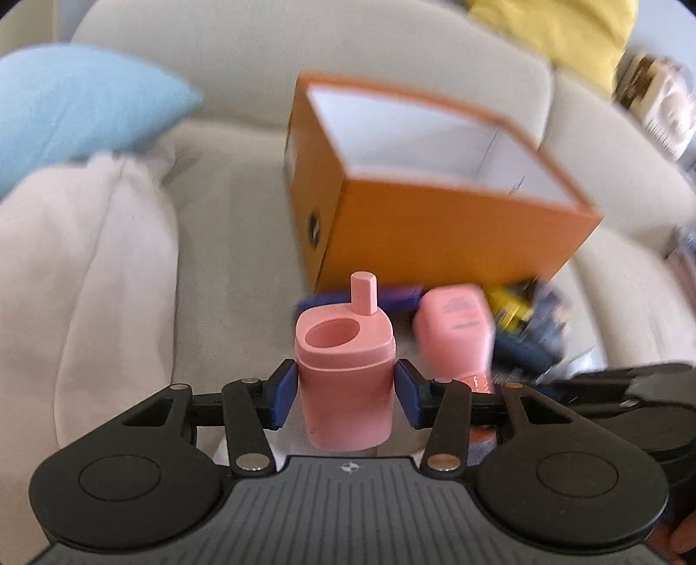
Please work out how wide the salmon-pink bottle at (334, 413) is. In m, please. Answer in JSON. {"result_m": 0.039}
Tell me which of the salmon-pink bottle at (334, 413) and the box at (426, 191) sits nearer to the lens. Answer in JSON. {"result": "salmon-pink bottle"}
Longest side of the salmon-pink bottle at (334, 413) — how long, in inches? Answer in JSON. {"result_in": 2.7}
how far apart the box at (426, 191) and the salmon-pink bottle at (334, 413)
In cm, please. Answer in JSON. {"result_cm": 12.7}
